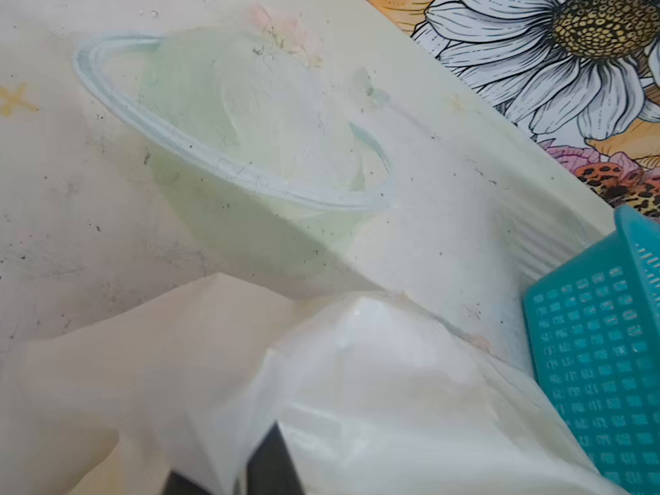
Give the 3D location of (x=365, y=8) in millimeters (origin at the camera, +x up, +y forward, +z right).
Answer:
(251, 488, 39)

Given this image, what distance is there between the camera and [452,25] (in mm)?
547

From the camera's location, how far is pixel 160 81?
0.275 meters

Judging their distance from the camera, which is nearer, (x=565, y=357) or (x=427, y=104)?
(x=565, y=357)

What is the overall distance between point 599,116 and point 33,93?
66.2cm

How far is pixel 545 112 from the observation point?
0.640 m

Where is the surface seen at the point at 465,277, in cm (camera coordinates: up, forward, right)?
(-2.0, 43.2, 11.3)

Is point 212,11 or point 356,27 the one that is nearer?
point 212,11

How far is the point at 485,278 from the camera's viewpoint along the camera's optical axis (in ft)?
1.485

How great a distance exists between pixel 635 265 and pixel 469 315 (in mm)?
117

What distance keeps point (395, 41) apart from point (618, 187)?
1.404ft

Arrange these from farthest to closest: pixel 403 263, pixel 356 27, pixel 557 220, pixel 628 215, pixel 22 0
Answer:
pixel 557 220 > pixel 356 27 > pixel 628 215 > pixel 403 263 > pixel 22 0

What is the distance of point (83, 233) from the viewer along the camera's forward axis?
0.215m

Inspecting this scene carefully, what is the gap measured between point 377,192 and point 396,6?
0.888 feet

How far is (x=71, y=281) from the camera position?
0.674 feet

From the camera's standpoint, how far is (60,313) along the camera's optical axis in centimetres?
19.9

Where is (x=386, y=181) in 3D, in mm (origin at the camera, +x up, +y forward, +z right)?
(56, 404, 46)

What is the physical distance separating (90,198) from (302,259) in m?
0.145

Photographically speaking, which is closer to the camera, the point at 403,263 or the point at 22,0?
the point at 22,0

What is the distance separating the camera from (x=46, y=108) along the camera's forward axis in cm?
21.8

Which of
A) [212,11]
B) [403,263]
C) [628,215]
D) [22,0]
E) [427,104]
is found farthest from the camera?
[427,104]

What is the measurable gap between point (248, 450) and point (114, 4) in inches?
11.73

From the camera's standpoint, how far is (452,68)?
596 millimetres
